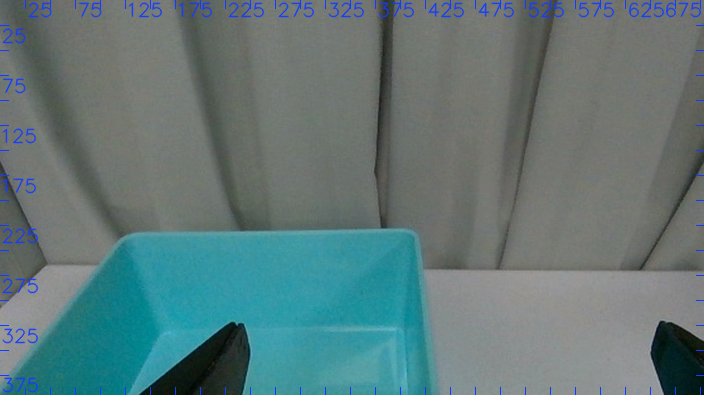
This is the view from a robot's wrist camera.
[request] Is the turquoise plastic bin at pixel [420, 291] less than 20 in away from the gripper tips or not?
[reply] Yes.
